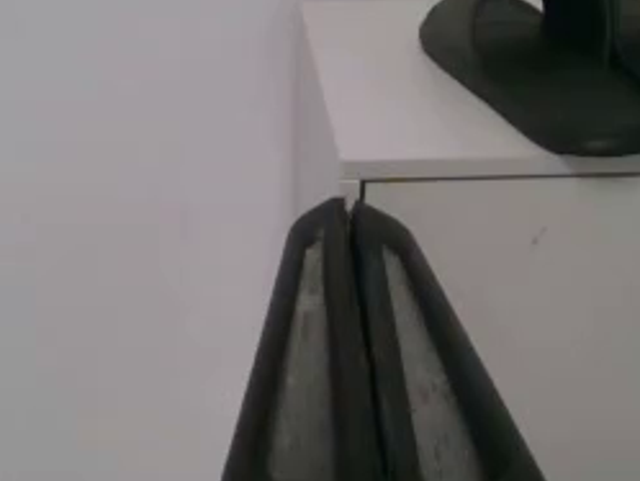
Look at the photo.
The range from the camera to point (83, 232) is 65.9 cm.
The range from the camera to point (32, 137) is 62.0 cm.
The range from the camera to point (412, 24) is 53.1 cm.
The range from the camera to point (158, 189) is 64.8 cm.
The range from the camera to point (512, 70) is 41.7 cm.
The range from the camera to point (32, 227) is 65.2 cm.
